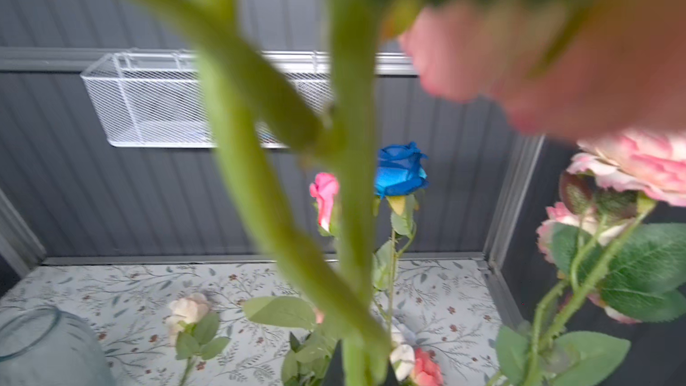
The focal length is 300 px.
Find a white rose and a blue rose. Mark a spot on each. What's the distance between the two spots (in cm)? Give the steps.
White rose: at (190, 308), depth ≈ 60.3 cm
Blue rose: at (402, 177), depth ≈ 29.7 cm
Offset in the image plane ≈ 45.1 cm
Depth offset = 60.3 − 29.7 = 30.6 cm
Straight-line distance = √(offset in the image plane² + depth offset²) = √(45.1² + 30.6²) = 54.5 cm
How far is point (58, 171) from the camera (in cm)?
67.3
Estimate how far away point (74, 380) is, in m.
0.433
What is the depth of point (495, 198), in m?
0.731
